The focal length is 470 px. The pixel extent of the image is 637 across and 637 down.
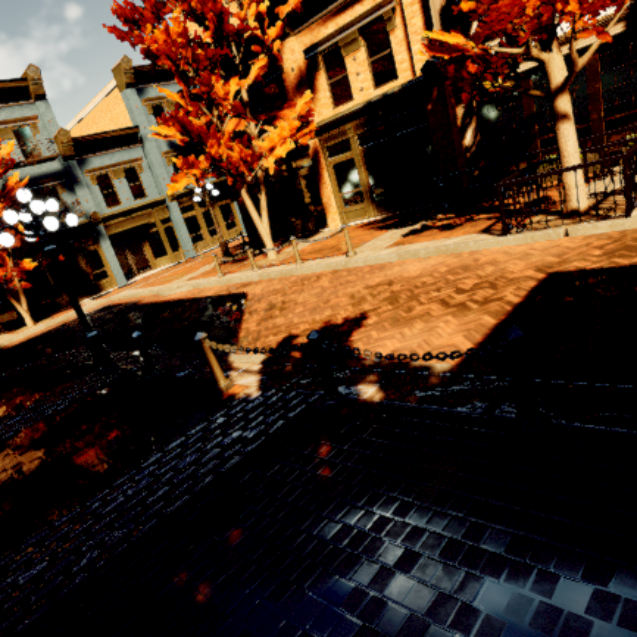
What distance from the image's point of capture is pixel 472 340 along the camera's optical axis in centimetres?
606

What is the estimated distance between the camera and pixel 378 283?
33.1ft

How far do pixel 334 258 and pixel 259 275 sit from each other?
2611 mm

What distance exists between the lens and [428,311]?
755cm

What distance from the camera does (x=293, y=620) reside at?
2638 millimetres

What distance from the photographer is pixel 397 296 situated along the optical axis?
28.8ft

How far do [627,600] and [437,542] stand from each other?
96 centimetres

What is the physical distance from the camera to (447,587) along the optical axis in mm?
2630

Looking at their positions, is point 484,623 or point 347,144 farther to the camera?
point 347,144

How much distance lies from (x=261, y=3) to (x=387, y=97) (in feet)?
16.2

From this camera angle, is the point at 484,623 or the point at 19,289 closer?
the point at 484,623

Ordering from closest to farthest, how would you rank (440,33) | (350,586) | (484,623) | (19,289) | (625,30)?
1. (484,623)
2. (350,586)
3. (440,33)
4. (625,30)
5. (19,289)

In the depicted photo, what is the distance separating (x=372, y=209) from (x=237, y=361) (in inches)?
508

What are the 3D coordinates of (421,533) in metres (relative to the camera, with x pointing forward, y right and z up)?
(3.06, 0.67, -1.41)

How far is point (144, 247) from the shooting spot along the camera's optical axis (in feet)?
94.2

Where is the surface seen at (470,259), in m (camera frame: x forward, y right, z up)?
(9.74, 2.90, 1.10)

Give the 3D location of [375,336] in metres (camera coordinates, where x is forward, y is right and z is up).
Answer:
(7.16, 0.83, -0.28)

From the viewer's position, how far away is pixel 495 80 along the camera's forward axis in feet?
33.0

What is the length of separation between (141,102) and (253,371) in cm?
2708

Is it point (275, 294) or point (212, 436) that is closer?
point (212, 436)

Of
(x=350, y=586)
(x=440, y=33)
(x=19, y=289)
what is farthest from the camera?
(x=19, y=289)

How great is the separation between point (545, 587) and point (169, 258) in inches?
1140

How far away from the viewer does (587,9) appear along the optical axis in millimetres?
7713
